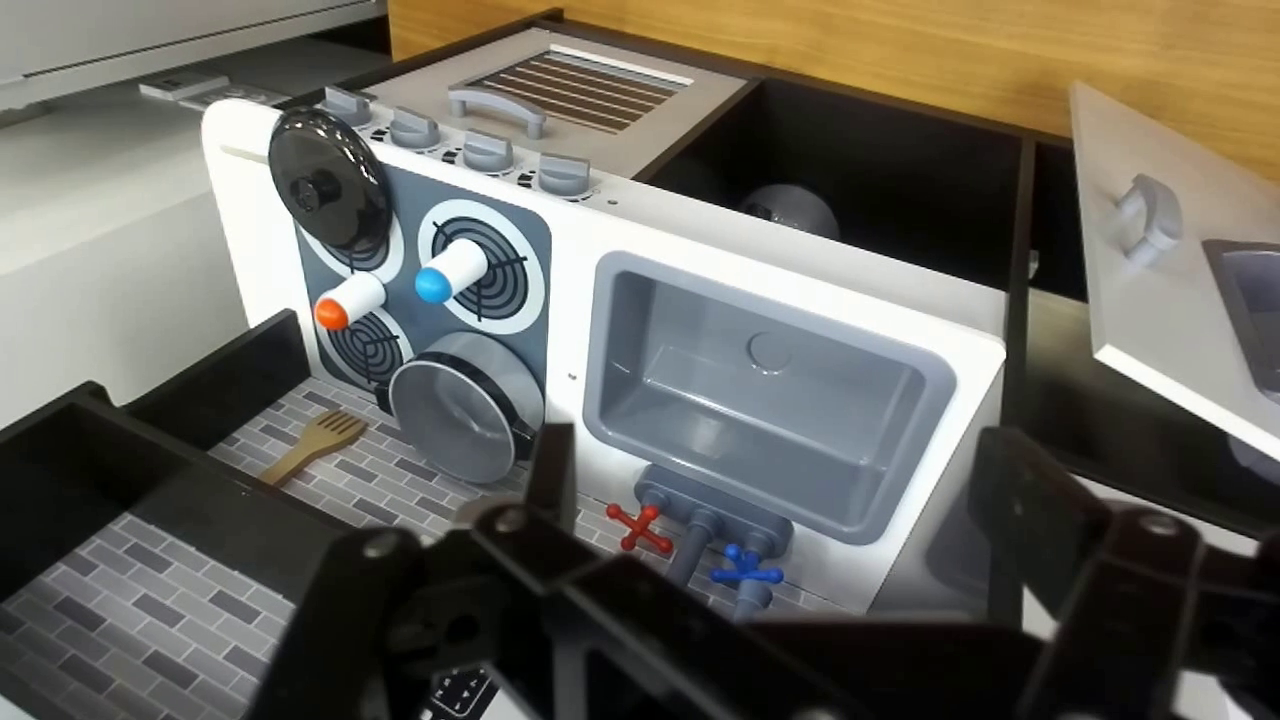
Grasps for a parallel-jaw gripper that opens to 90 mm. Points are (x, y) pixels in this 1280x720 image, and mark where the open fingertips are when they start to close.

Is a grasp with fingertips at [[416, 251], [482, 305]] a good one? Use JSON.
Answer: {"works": true}

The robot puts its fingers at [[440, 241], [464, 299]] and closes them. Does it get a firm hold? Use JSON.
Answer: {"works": true}

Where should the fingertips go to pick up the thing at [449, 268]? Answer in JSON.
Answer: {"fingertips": [[430, 243], [473, 298]]}

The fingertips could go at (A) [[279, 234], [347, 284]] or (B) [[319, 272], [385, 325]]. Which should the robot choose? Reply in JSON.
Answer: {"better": "B", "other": "finger_hits_object"}

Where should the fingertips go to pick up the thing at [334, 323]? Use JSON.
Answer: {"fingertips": [[319, 271], [384, 328]]}

